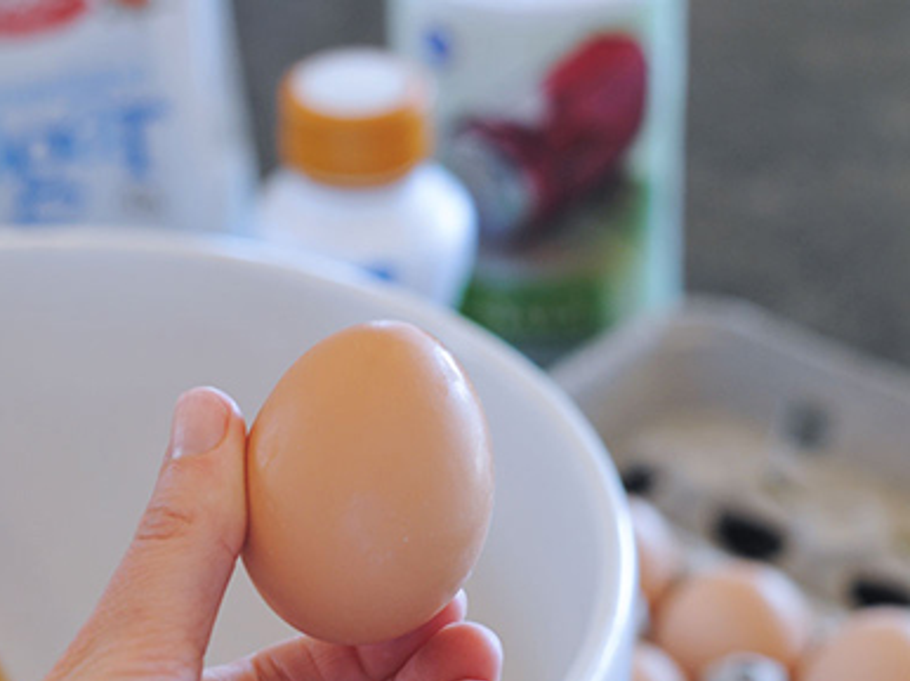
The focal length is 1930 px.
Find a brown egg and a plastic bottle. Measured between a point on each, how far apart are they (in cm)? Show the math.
Brown egg: pixel (366, 484), depth ≈ 34.8 cm
Plastic bottle: pixel (368, 175), depth ≈ 56.9 cm
Difference across the image ≈ 8.3 cm
Depth difference = 56.9 − 34.8 = 22.1 cm
Total distance = √(difference across the image² + depth difference²) = √(8.3² + 22.1²) = 23.6 cm
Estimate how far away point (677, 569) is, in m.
0.539
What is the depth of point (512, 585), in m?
0.426
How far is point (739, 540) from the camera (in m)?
0.559
